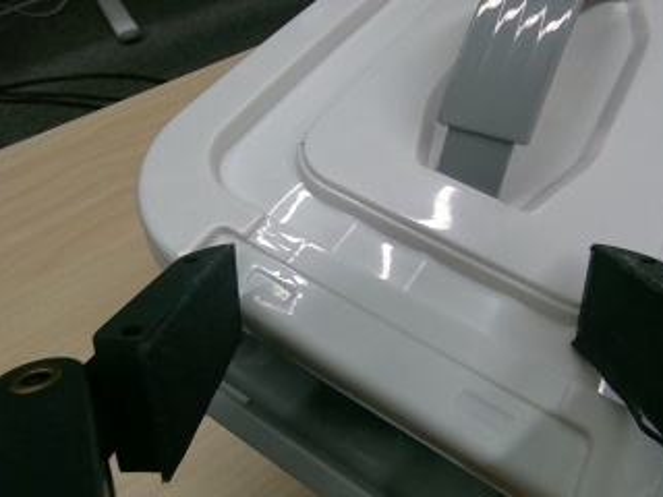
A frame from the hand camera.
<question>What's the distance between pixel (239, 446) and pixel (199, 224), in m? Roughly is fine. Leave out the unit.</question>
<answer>0.13</answer>
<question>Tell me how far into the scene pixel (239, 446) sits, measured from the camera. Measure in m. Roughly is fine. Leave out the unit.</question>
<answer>0.21</answer>
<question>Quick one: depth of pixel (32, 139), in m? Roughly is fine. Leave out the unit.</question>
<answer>0.33</answer>
